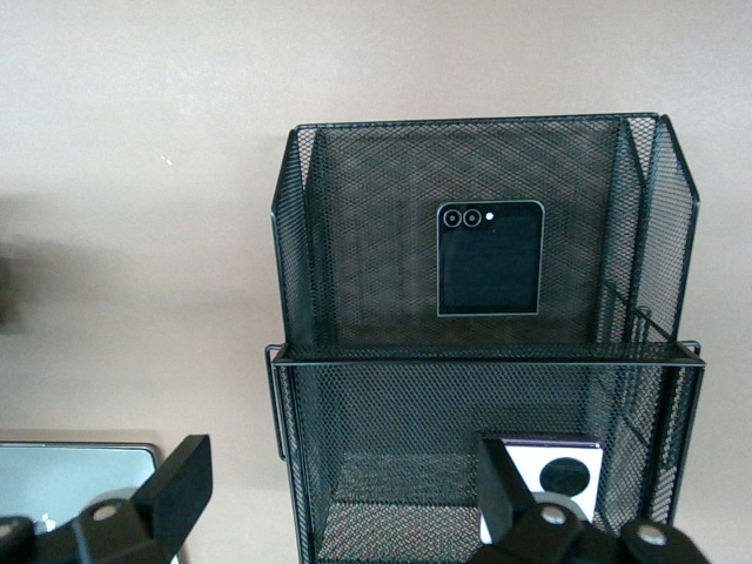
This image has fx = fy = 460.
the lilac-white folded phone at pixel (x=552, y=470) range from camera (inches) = 11.5
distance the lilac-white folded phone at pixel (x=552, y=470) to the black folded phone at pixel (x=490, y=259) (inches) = 5.6
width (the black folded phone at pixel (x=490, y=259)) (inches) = 2.8
